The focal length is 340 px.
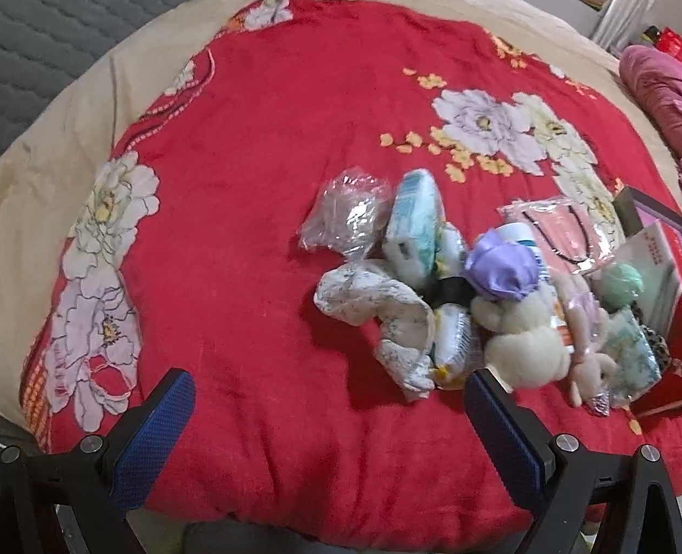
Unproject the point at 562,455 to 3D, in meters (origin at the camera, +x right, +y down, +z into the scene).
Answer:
(0.056, 0.045, 0.062)

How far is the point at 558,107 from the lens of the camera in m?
0.435

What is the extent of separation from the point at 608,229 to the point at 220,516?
0.471m

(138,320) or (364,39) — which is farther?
(364,39)

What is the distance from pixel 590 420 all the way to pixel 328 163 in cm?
30.6

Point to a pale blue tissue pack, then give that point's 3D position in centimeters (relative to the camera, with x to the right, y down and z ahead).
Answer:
(414,225), at (4.5, -3.2, 20.3)

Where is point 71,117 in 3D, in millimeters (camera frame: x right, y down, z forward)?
(-329, -196, 277)

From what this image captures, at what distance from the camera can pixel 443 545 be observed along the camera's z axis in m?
0.161

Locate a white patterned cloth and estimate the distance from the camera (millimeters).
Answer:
(381, 307), 171 millimeters

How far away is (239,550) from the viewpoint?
152 millimetres

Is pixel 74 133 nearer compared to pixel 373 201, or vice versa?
pixel 373 201

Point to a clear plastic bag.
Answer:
[346,214]

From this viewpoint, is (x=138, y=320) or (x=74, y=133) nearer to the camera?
(x=138, y=320)

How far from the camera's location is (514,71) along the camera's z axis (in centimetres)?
46.2

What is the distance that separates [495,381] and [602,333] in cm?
19.9

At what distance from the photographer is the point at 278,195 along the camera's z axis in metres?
0.255

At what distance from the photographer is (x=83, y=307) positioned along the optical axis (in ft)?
0.603

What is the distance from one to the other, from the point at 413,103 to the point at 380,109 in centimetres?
5.2

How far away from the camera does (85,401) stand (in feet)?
0.506

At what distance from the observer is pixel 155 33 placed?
0.401 m
